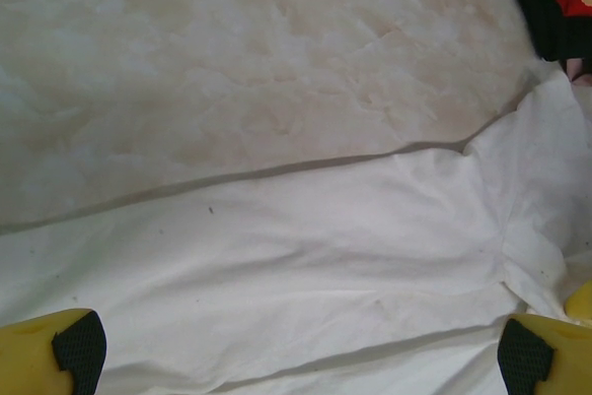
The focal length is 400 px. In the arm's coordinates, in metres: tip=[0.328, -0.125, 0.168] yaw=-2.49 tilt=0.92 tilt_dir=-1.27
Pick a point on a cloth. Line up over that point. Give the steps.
Cloth: pixel (346, 294)
Spot straight below the gripper: (186, 341)
Offset right in the image ≈ 0.103 m
Offset up in the image ≈ 0.031 m
Image right, in the arm's axes = (cos(yaw), sin(yaw)) = (cos(-2.49), sin(-2.49)) = (-0.795, -0.606)
Image up, in the arm's axes = (-sin(yaw), cos(yaw)) = (0.606, -0.795)
Move = offset right × image right + offset up × image up = 0.103 × (-0.795, -0.606) + 0.031 × (0.606, -0.795) = (-0.063, -0.087) m
Target = tip + move = (0.328, -0.125) + (-0.063, -0.087) = (0.265, -0.212) m
Distance to move = √((-0.063)² + (-0.087)²) = 0.107 m
Lined up already (within 0.02 m)? 0.107 ≥ 0.02, so no
